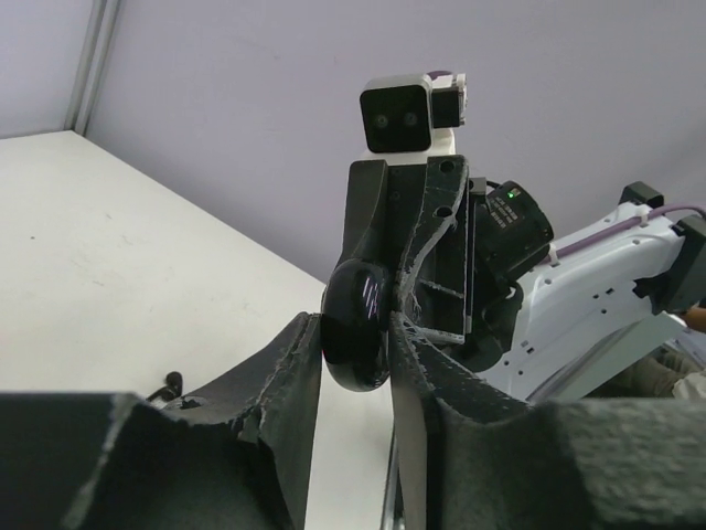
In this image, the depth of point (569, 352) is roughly 467 mm.
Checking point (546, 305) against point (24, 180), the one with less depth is point (546, 305).
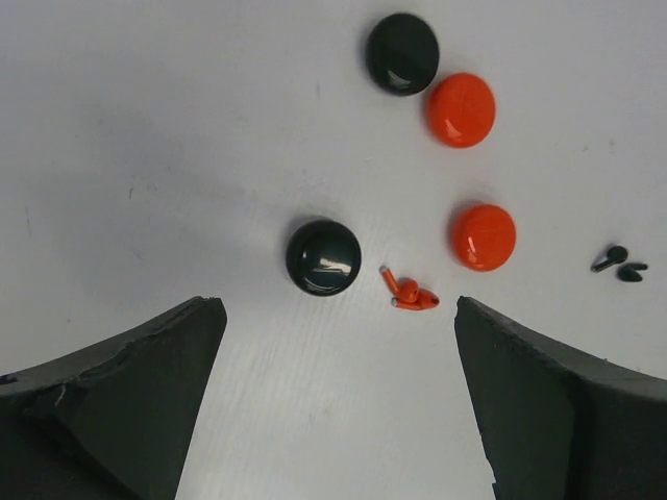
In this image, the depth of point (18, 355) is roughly 230 mm.
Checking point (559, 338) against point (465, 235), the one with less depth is point (465, 235).
